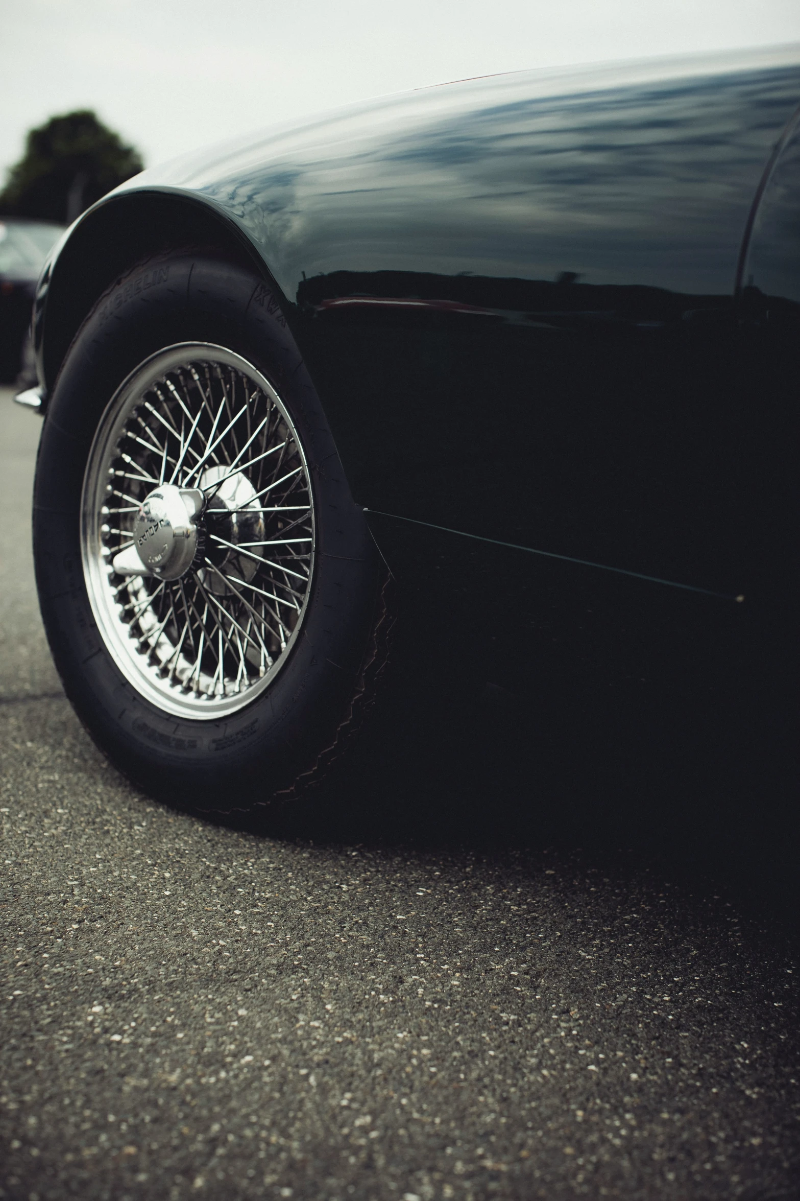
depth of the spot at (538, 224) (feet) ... 4.9
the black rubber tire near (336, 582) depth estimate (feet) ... 5.5
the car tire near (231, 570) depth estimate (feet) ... 6.0
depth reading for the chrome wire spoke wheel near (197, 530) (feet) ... 6.0
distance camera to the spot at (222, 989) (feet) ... 4.9
